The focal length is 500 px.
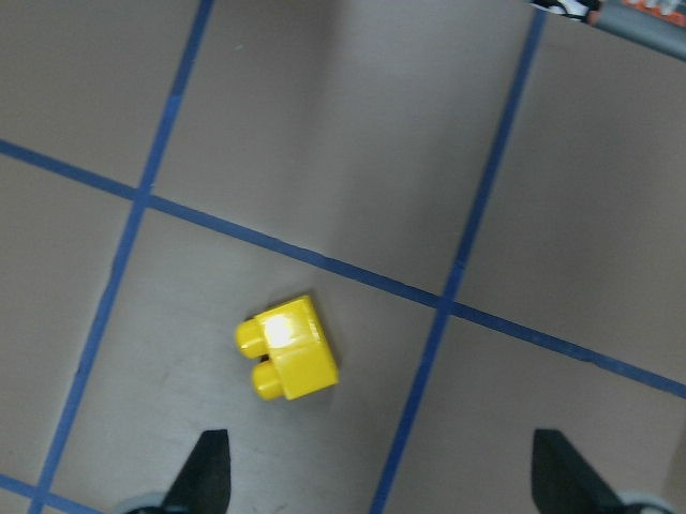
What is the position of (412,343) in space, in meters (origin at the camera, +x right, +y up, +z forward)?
(0.051, -0.065, 0.384)

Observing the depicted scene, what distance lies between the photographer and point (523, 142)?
38.5 centimetres

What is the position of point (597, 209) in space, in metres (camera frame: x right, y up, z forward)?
(0.196, 0.039, 0.387)

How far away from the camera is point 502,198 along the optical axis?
0.385 meters

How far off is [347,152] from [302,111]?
0.046 meters

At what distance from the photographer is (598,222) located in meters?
0.387

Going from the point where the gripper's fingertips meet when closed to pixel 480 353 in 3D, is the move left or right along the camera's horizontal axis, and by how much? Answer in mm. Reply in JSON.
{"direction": "right", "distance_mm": 92}

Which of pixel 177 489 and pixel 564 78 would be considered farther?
pixel 564 78

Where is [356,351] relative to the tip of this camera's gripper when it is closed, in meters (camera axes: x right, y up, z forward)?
(-0.004, -0.014, 0.223)

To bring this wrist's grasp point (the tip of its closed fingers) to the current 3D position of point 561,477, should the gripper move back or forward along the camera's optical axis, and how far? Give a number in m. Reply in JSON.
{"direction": "back", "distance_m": 0.035}

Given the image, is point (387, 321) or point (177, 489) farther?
point (387, 321)

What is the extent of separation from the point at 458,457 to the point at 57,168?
379 millimetres

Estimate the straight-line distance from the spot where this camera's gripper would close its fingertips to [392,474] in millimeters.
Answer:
251

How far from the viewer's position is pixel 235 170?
380mm

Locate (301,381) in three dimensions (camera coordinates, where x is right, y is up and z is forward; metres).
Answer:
(-0.032, -0.089, 0.360)

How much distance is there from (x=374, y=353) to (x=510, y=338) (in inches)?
4.19

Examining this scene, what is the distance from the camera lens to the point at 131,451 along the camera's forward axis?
1.242ft

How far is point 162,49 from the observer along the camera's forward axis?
379mm

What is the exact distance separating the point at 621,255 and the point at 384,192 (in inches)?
7.54

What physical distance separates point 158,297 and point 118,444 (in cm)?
11.7

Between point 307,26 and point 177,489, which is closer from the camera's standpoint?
point 177,489

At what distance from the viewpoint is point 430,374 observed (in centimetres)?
38.5

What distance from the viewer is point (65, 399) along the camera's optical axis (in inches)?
14.88

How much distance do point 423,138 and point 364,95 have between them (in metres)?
0.056

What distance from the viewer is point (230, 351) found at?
38.1 centimetres
